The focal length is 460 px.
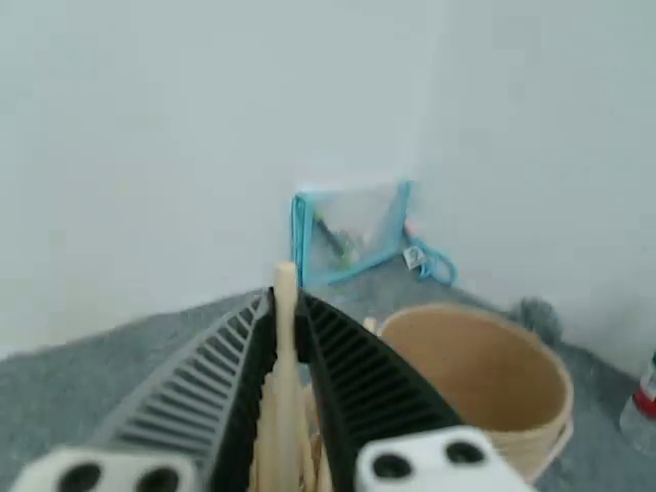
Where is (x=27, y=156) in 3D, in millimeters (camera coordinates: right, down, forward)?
(-211, -61, 339)

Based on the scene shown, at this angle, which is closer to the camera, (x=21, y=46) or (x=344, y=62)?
(x=21, y=46)

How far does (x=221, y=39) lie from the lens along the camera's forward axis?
0.40 metres

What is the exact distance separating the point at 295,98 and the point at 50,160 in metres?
0.24

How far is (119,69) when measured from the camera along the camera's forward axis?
35.5 centimetres

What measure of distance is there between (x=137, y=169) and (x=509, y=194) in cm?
40.8

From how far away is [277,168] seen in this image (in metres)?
0.51

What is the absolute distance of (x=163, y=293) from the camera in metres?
0.47

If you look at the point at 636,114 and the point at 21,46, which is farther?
the point at 636,114

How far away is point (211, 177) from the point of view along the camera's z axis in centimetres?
45.9

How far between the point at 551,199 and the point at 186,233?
1.290 ft

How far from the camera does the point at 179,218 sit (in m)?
0.46

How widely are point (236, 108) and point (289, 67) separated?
0.231 feet

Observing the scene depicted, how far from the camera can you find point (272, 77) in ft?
1.49

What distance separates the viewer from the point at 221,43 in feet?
1.32

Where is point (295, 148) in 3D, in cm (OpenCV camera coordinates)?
(-2.5, -10.2, 51.3)

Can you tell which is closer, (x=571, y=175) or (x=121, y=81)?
(x=121, y=81)

